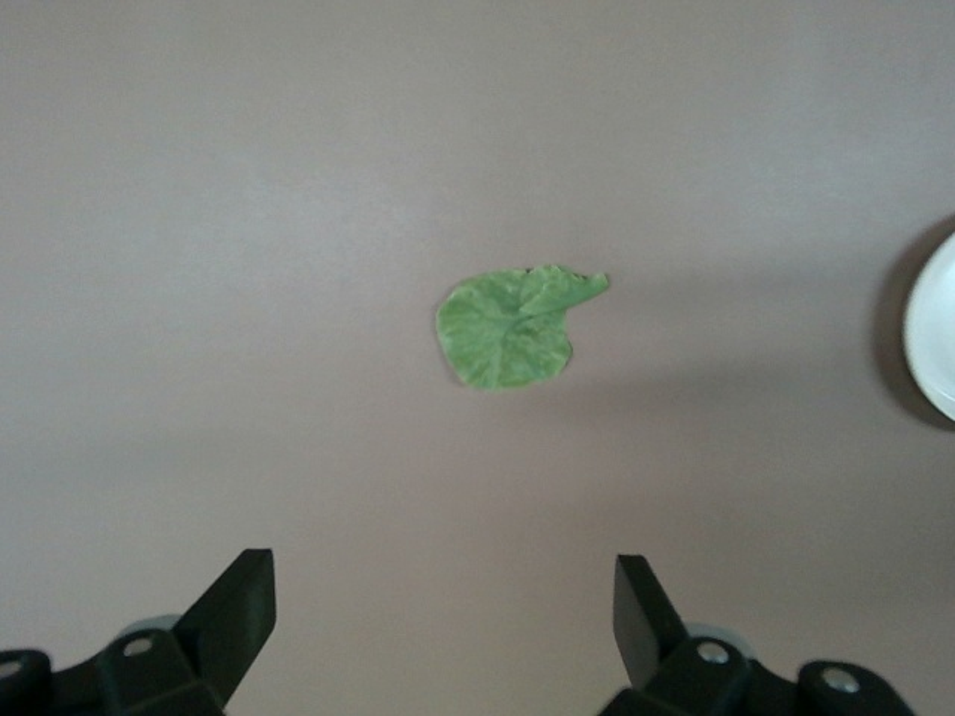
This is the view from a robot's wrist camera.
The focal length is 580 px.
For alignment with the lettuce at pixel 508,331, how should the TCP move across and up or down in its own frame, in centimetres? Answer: right: 3.2 cm and up: 6.0 cm
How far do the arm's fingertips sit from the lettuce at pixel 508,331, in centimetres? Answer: 35.4 cm
